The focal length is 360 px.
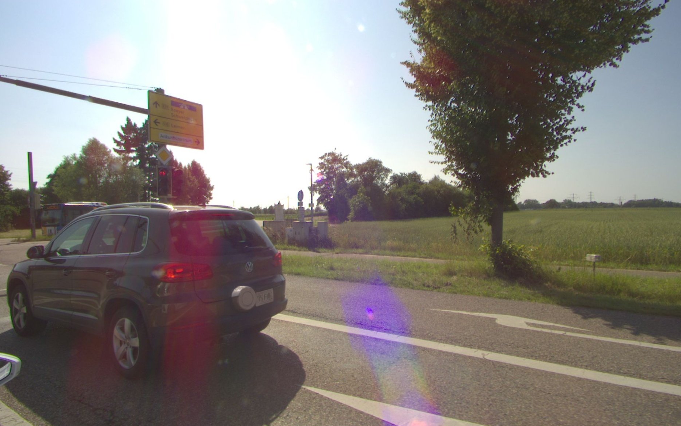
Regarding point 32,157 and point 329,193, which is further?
point 329,193

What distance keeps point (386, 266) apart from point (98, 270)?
8752 millimetres

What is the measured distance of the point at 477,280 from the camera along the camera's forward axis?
8.73m

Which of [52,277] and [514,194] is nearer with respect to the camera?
[52,277]

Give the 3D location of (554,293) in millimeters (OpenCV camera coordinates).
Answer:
(4540, 1643, 7616)

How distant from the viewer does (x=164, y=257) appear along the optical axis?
10.8 ft

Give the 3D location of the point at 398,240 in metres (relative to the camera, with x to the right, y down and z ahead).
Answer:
(2.86, 1.30, 17.67)

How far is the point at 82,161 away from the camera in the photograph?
4282cm

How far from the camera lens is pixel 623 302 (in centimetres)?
650

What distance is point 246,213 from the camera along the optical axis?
4.35 m

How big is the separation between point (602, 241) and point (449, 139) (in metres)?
7.96

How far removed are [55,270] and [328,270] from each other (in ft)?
23.4

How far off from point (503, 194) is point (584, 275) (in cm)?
247

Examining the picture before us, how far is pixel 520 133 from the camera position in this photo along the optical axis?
352 inches

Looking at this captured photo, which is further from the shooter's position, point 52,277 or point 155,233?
point 52,277

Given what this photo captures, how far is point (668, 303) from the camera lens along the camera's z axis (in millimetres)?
6980

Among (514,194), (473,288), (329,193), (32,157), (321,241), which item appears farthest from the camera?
(329,193)

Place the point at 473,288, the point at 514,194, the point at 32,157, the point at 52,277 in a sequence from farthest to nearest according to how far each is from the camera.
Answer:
the point at 32,157, the point at 514,194, the point at 473,288, the point at 52,277

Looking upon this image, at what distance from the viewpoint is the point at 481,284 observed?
8.44 metres

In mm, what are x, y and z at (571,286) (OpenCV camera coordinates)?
(5285, 1623, 8224)

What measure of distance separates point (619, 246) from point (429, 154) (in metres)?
8.15

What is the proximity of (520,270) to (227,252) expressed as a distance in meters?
7.84

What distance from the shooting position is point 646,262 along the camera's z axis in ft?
39.0
